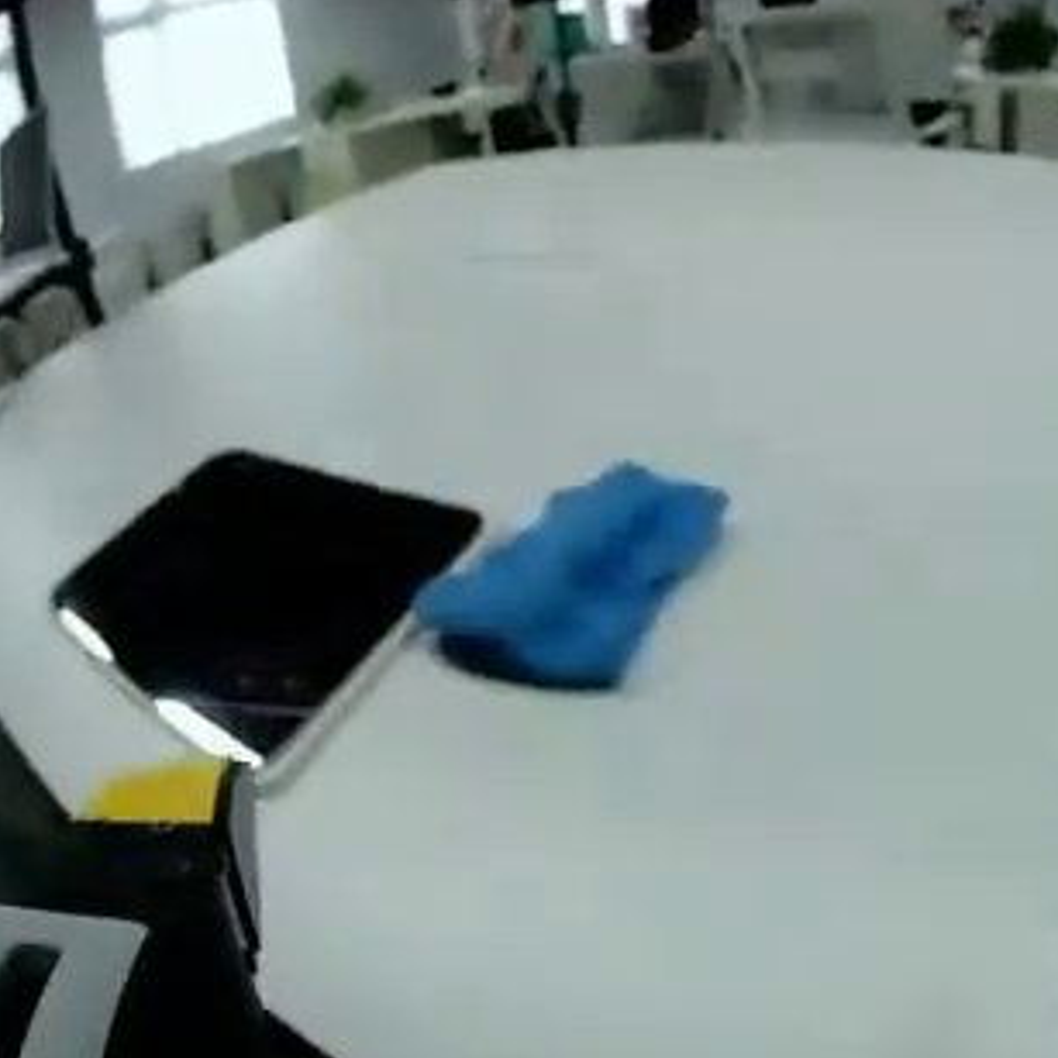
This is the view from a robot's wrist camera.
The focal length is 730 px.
the blue cleaning cloth longest dimension:
0.119 m
